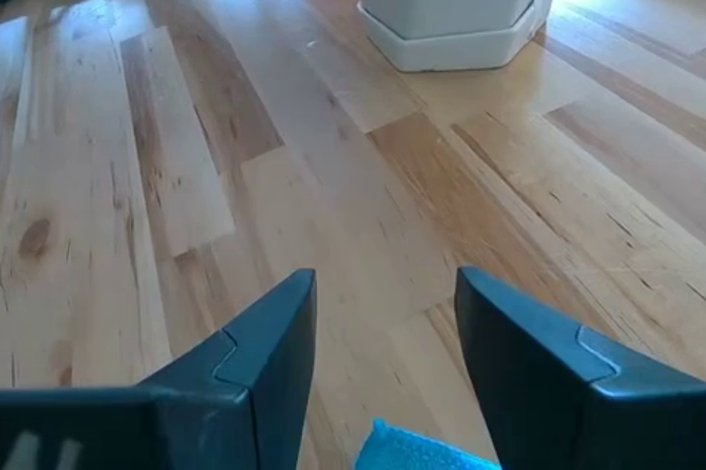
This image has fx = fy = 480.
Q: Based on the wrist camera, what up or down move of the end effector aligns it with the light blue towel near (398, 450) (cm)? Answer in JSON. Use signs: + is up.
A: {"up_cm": -6.9}
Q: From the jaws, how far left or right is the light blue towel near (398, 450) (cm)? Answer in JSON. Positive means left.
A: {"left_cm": -0.6}
